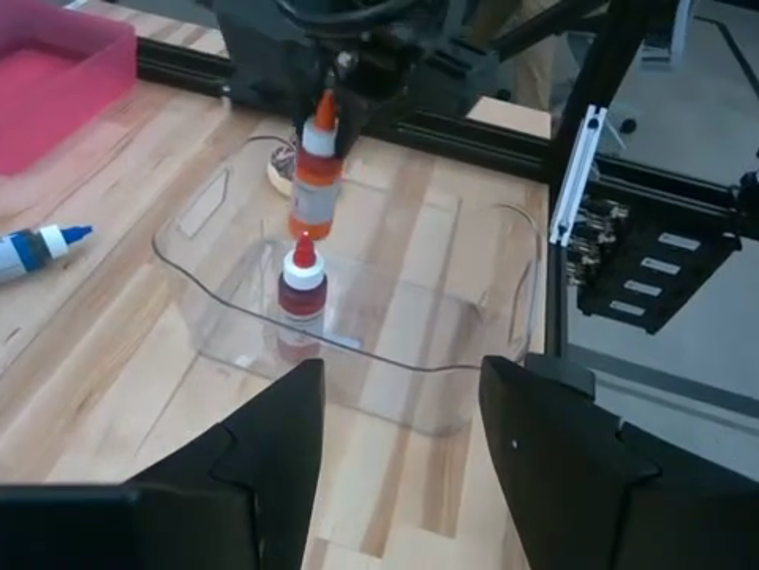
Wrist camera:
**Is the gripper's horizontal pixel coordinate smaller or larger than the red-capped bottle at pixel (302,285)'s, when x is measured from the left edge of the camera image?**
larger

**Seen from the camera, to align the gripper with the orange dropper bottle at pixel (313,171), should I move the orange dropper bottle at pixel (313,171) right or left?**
right

